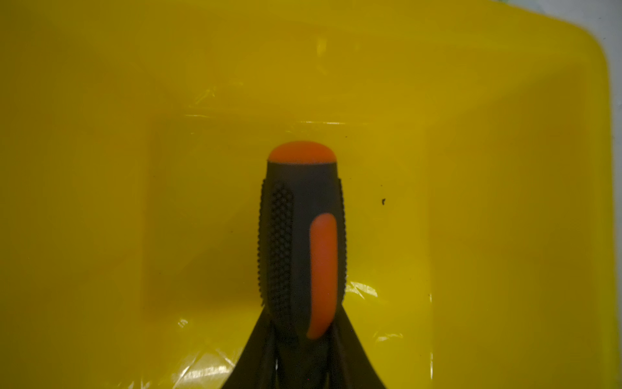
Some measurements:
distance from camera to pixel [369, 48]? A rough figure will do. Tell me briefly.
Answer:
Looks like 0.08 m.
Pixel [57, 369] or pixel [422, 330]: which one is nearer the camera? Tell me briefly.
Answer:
Pixel [57, 369], I think.
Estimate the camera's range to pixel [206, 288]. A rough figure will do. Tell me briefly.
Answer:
0.11 m or so.
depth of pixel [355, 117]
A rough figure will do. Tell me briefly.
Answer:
Depth: 0.12 m.
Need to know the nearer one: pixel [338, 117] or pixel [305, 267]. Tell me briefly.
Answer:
Pixel [305, 267] is closer to the camera.
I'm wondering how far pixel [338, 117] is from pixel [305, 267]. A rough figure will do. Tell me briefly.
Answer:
Best guess: 0.08 m.
